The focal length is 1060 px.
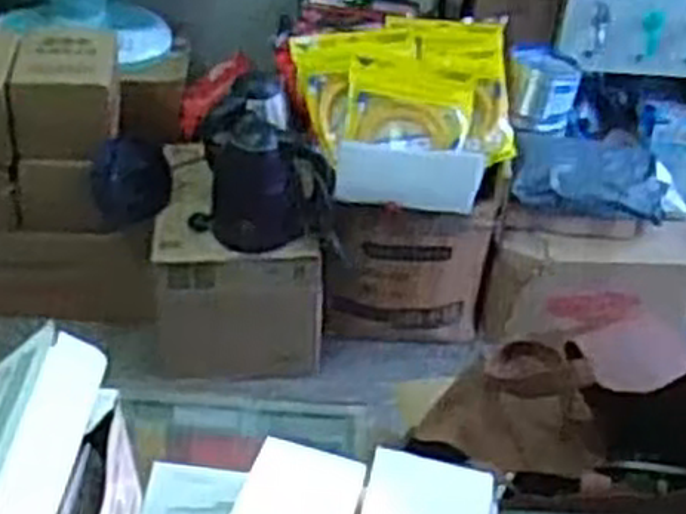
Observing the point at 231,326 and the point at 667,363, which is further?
the point at 231,326

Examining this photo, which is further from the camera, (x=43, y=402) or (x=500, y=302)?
(x=500, y=302)

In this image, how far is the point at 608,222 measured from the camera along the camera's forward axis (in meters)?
2.12

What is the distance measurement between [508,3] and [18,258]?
1.19 meters

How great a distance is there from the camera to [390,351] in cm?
219.2

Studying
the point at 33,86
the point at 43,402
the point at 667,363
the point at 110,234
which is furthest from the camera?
the point at 110,234

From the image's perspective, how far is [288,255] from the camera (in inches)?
77.19

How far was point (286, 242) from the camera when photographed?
1.95 meters

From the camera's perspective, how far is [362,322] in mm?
2128

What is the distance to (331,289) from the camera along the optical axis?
209.6cm

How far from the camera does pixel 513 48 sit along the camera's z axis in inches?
92.16

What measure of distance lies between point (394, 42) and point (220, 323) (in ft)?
2.15

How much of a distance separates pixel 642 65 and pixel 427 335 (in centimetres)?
85.0

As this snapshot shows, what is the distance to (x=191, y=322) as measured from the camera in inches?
77.85

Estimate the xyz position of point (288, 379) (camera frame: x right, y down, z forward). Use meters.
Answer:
(-0.107, 0.242, 2.079)

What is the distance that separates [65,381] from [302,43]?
5.644 ft

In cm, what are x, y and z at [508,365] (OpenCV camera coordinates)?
(16.6, 10.8, 105.0)

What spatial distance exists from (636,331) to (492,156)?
1.11 meters

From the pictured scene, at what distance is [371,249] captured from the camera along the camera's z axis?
81.54 inches

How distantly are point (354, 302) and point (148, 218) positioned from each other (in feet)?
1.43

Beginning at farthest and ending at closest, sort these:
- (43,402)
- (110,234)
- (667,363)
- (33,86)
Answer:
(110,234)
(33,86)
(667,363)
(43,402)

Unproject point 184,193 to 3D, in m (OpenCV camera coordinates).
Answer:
(-0.302, -0.122, 2.034)

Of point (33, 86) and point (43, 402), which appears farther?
point (33, 86)
